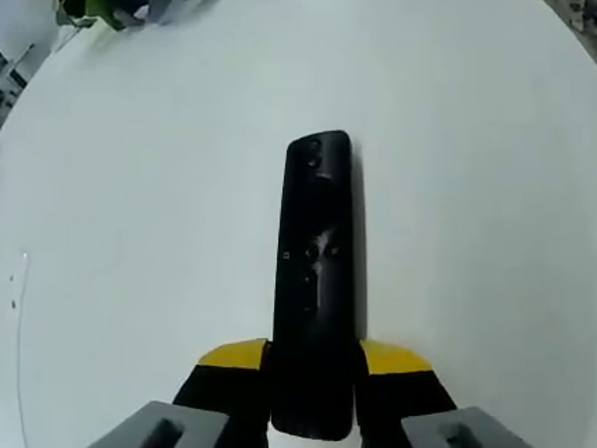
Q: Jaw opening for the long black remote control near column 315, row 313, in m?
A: Approximately 0.033 m
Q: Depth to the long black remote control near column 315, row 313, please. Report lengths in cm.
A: Approximately 11.1 cm
